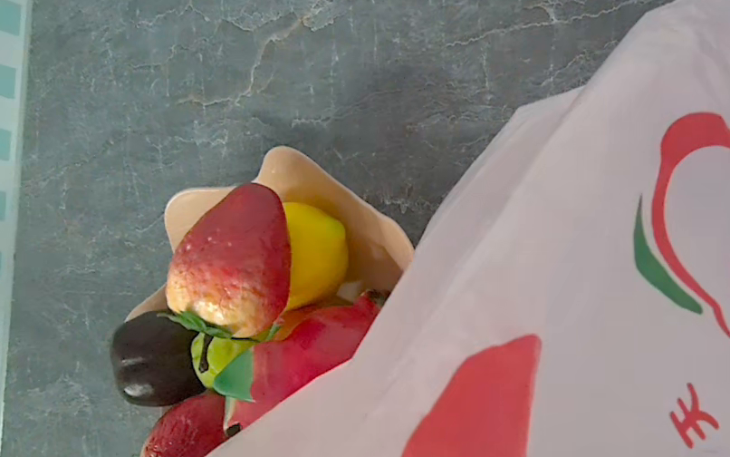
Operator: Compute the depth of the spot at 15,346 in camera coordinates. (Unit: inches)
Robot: 26.2in from the camera.
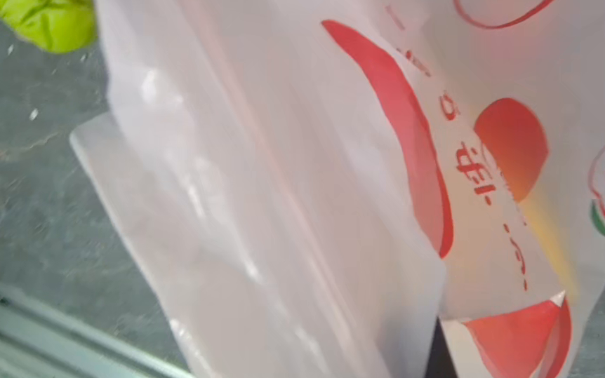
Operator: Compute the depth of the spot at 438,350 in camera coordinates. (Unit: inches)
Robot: 3.2in from the camera.
